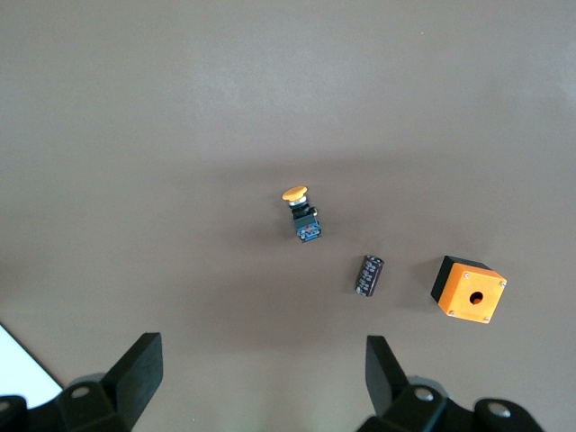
(1) does the spot at pixel (76,349) exceed 44 inches in distance from the camera
a) Yes b) No
Solution: b
(2) What is the distance between the camera and the spot at pixel (490,163)?
a) 45.7 inches b) 20.9 inches c) 99.7 inches
Solution: b
(3) Camera distance of the spot at pixel (361,84)?
a) 19.6 inches b) 27.6 inches
Solution: a
(4) What's the straight distance from the spot at pixel (431,79) over to the spot at pixel (39,256)?
a) 12.2 inches b) 26.4 inches c) 5.6 inches
Solution: b
(5) Looking at this photo, what's the depth of the spot at pixel (39,256)?
a) 33.9 inches b) 9.5 inches c) 14.5 inches d) 22.2 inches
Solution: d
